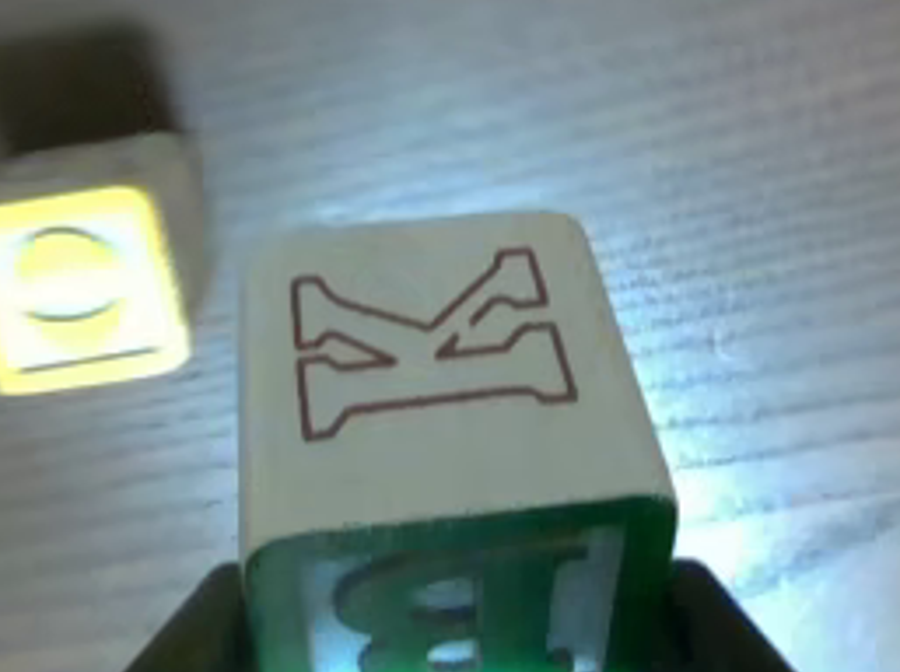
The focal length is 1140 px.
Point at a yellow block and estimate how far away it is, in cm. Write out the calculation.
Pixel: (64, 274)
Opposite edges: (50, 197), (81, 387)
Size in pixels = √((81 - 50)² + (387 - 197)²) = 193 px
True size ≈ 3.0 cm
Distance = focal length × true size / size in pixels = 1140 × 3.0 / 193 = 17.7 cm
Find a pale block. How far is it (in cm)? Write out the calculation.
Pixel: (453, 474)
Opposite edges: (243, 495), (657, 443)
Size in pixels = √((657 - 243)² + (495 - 443)²) = 417 px
True size ≈ 2.9 cm
Distance = focal length × true size / size in pixels = 1140 × 2.9 / 417 = 7.9 cm
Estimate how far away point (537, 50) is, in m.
0.188
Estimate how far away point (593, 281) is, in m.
0.093
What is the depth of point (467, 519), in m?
0.078
